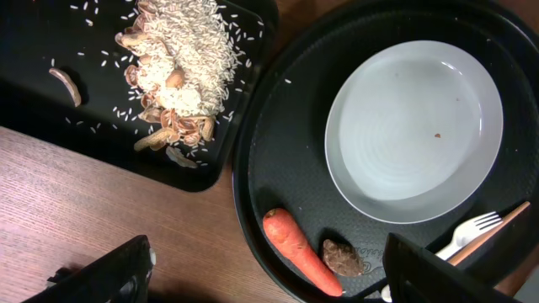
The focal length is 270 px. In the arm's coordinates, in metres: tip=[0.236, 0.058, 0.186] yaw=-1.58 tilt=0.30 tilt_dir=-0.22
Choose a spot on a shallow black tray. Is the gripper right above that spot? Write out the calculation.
Shallow black tray: pixel (45, 32)
Where the gripper would land: (257, 154)
Gap right in the image ≈ -0.196 m
Gap up in the image ≈ 0.115 m
Image right, in the arm's axes = (cos(yaw), sin(yaw)) = (cos(-1.58), sin(-1.58)) = (-0.009, -1.000)
Image up, in the arm's axes = (-sin(yaw), cos(yaw)) = (1.000, -0.009)
Move = gap right × image right + gap up × image up = -0.196 × (-0.009, -1.000) + 0.115 × (1.000, -0.009) = (0.117, 0.195) m
Goal = tip + move = (0.236, 0.058) + (0.117, 0.195) = (0.353, 0.253) m
Length of the move = √(0.117² + 0.195²) = 0.227 m
Lined up (within 0.02 m)? 0.227 ≥ 0.02, so no
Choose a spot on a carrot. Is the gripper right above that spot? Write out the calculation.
Carrot: pixel (287, 238)
Where the gripper would land: (257, 154)
Gap right in the image ≈ 0.030 m
Gap up in the image ≈ -0.083 m
Image right, in the arm's axes = (cos(yaw), sin(yaw)) = (cos(-1.58), sin(-1.58)) = (-0.009, -1.000)
Image up, in the arm's axes = (-sin(yaw), cos(yaw)) = (1.000, -0.009)
Move = gap right × image right + gap up × image up = 0.030 × (-0.009, -1.000) + (-0.083) × (1.000, -0.009) = (-0.083, -0.029) m
Goal = tip + move = (0.236, 0.058) + (-0.083, -0.029) = (0.153, 0.029) m
Length of the move = √((-0.083)² + (-0.029)²) = 0.088 m
Lined up (within 0.02 m)? 0.088 ≥ 0.02, so no
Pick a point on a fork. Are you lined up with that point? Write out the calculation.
Fork: pixel (480, 224)
Where the gripper would land: (257, 154)
Gap right in the image ≈ 0.263 m
Gap up in the image ≈ -0.087 m
Image right, in the arm's axes = (cos(yaw), sin(yaw)) = (cos(-1.58), sin(-1.58)) = (-0.009, -1.000)
Image up, in the arm's axes = (-sin(yaw), cos(yaw)) = (1.000, -0.009)
Move = gap right × image right + gap up × image up = 0.263 × (-0.009, -1.000) + (-0.087) × (1.000, -0.009) = (-0.089, -0.262) m
Goal = tip + move = (0.236, 0.058) + (-0.089, -0.262) = (0.147, -0.204) m
Length of the move = √((-0.089)² + (-0.262)²) = 0.277 m
Lined up (within 0.02 m)? 0.277 ≥ 0.02, so no
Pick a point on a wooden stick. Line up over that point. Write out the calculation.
Wooden stick: pixel (477, 242)
Where the gripper would land: (257, 154)
Gap right in the image ≈ 0.255 m
Gap up in the image ≈ -0.106 m
Image right, in the arm's axes = (cos(yaw), sin(yaw)) = (cos(-1.58), sin(-1.58)) = (-0.009, -1.000)
Image up, in the arm's axes = (-sin(yaw), cos(yaw)) = (1.000, -0.009)
Move = gap right × image right + gap up × image up = 0.255 × (-0.009, -1.000) + (-0.106) × (1.000, -0.009) = (-0.108, -0.254) m
Goal = tip + move = (0.236, 0.058) + (-0.108, -0.254) = (0.128, -0.196) m
Length of the move = √((-0.108)² + (-0.254)²) = 0.276 m
Lined up to begin with (within 0.02 m)? 0.276 ≥ 0.02, so no
